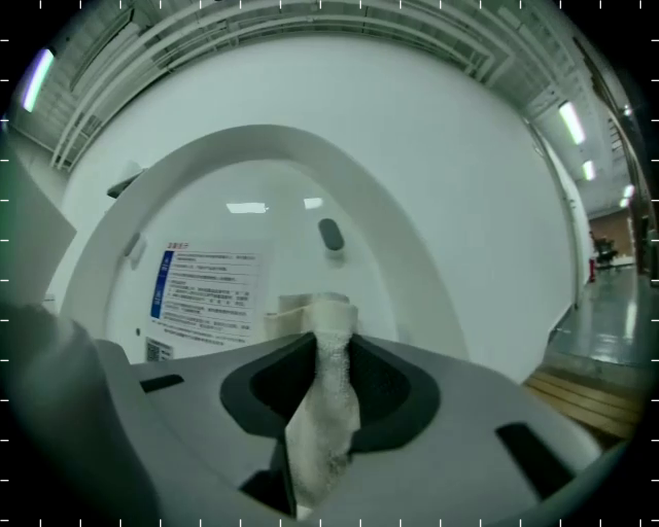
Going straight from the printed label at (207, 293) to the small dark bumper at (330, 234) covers 13 cm.
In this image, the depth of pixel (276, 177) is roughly 18 cm.
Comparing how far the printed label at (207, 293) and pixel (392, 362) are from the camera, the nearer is pixel (392, 362).
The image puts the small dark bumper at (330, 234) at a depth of 14 cm.
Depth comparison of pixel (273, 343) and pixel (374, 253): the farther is pixel (374, 253).
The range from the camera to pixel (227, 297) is 13 cm.
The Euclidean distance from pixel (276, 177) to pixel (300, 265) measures 13 cm.
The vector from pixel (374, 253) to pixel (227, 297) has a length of 15 cm.
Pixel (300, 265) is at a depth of 15 cm.
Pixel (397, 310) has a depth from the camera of 13 cm.
